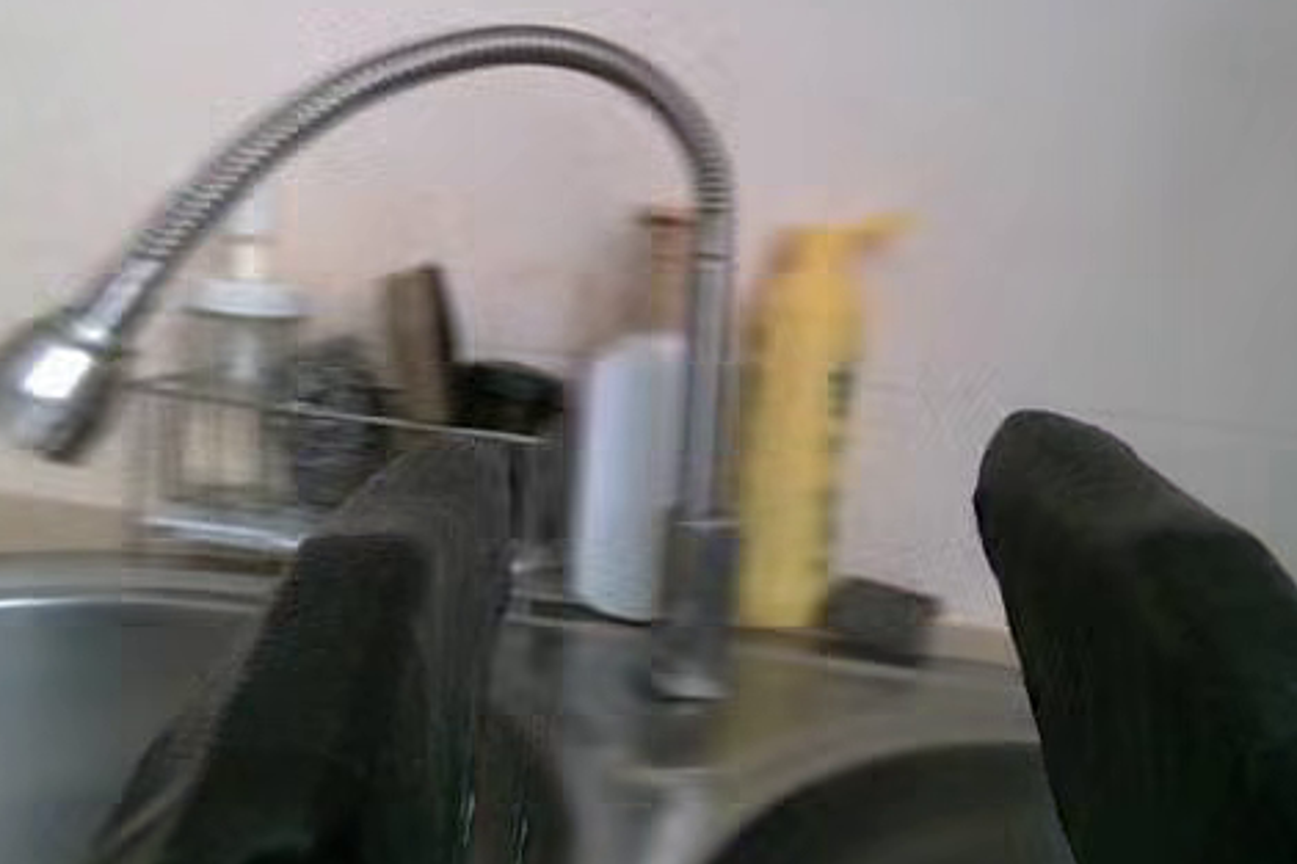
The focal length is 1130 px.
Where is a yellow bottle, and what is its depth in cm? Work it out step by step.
Location: (807, 321)
Endpoints: (752, 626), (836, 226)
Size in pixels = √((836 − 752)² + (626 − 226)²) = 409 px
Physical size ≈ 19.0 cm
Depth = focal length × physical size / size in pixels = 1130 × 19.0 / 409 = 52.5 cm
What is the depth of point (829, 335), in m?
0.51
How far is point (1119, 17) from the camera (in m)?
0.52
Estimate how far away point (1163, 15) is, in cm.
51.6
